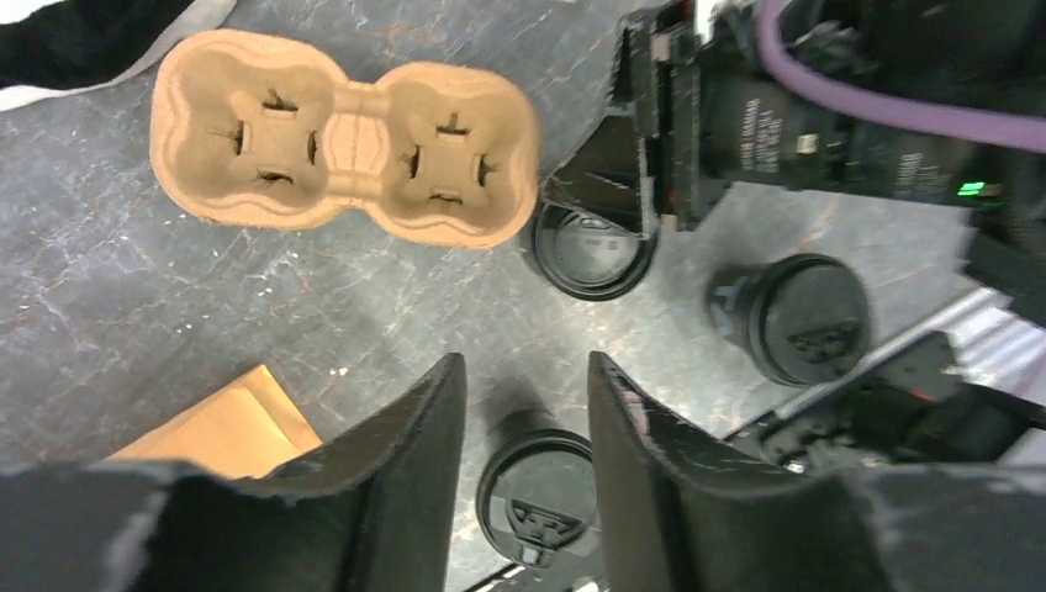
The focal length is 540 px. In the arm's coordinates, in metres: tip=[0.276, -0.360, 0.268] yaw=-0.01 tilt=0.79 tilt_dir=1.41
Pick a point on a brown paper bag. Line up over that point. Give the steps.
Brown paper bag: at (241, 432)
Spot straight below the gripper: (477, 287)
Gap right in the picture ≈ -0.143 m
Gap up in the picture ≈ -0.074 m
Picture right, in the arm's axes = (cos(yaw), sin(yaw)) = (cos(-0.01), sin(-0.01)) = (1.000, -0.010)
Picture up, in the arm's axes = (-sin(yaw), cos(yaw)) = (0.010, 1.000)
Move = gap right × picture right + gap up × picture up = -0.143 × (1.000, -0.010) + (-0.074) × (0.010, 1.000) = (-0.144, -0.073) m
Target = tip + move = (0.276, -0.360) + (-0.144, -0.073) = (0.132, -0.433) m
Distance to move = √((-0.144)² + (-0.073)²) = 0.161 m
Already lined up (within 0.02 m)? 0.161 ≥ 0.02, so no
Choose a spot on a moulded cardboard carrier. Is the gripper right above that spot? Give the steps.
Moulded cardboard carrier: at (289, 144)
Spot straight below the gripper: (477, 287)
Gap right in the picture ≈ -0.120 m
Gap up in the picture ≈ 0.098 m
Picture right, in the arm's axes = (cos(yaw), sin(yaw)) = (cos(-0.01), sin(-0.01)) = (1.000, -0.010)
Picture up, in the arm's axes = (-sin(yaw), cos(yaw)) = (0.010, 1.000)
Move = gap right × picture right + gap up × picture up = -0.120 × (1.000, -0.010) + 0.098 × (0.010, 1.000) = (-0.119, 0.099) m
Target = tip + move = (0.276, -0.360) + (-0.119, 0.099) = (0.157, -0.261) m
Distance to move = √((-0.119)² + 0.099²) = 0.155 m
Lined up (within 0.02 m)? 0.155 ≥ 0.02, so no
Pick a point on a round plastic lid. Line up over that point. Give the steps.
Round plastic lid: at (818, 317)
Spot straight below the gripper: (477, 287)
Gap right in the picture ≈ 0.214 m
Gap up in the picture ≈ -0.016 m
Picture right, in the arm's axes = (cos(yaw), sin(yaw)) = (cos(-0.01), sin(-0.01)) = (1.000, -0.010)
Picture up, in the arm's axes = (-sin(yaw), cos(yaw)) = (0.010, 1.000)
Move = gap right × picture right + gap up × picture up = 0.214 × (1.000, -0.010) + (-0.016) × (0.010, 1.000) = (0.214, -0.018) m
Target = tip + move = (0.276, -0.360) + (0.214, -0.018) = (0.490, -0.378) m
Distance to move = √(0.214² + (-0.018)²) = 0.215 m
Already lined up (within 0.02 m)? 0.215 ≥ 0.02, so no
